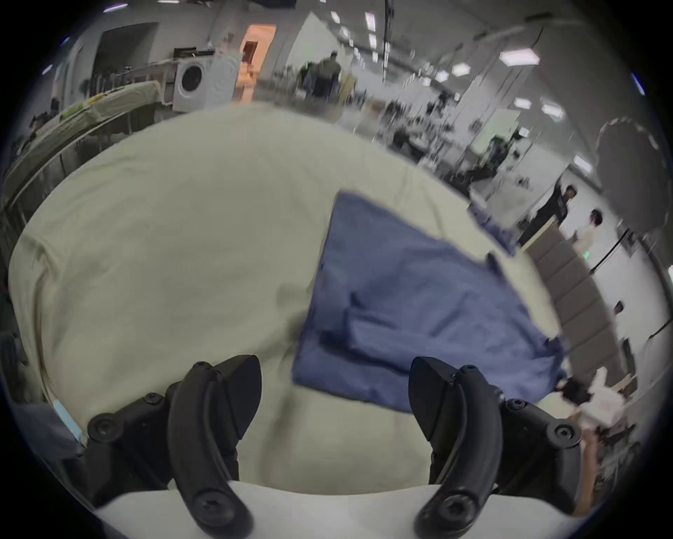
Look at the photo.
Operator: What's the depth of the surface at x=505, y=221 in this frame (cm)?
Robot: 226.6
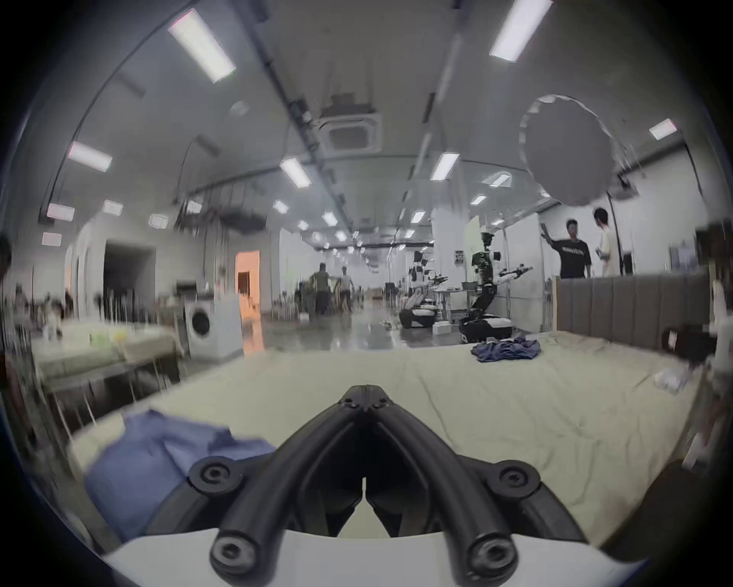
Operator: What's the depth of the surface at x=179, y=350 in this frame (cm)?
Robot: 114.7
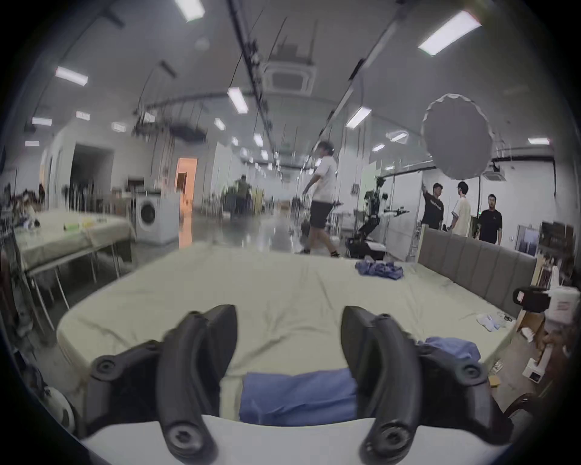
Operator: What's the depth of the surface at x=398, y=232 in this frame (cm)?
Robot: 311.8
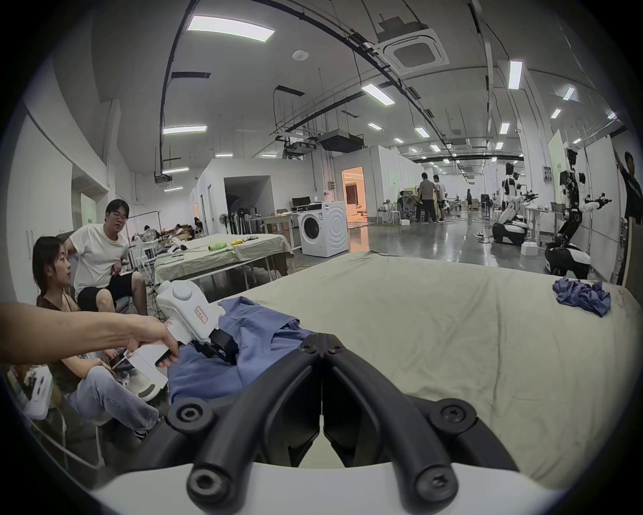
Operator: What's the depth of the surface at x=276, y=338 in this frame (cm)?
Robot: 44.4
